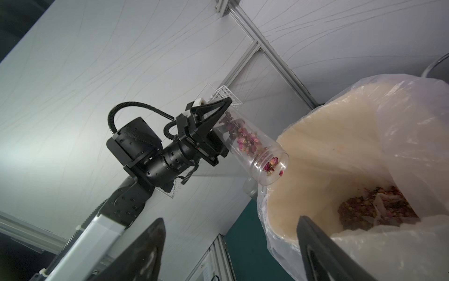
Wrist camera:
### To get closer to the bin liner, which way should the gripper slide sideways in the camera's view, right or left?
right

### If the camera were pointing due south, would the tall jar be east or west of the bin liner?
east

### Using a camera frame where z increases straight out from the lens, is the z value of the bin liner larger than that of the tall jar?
no

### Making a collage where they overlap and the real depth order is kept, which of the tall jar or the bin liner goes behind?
the tall jar

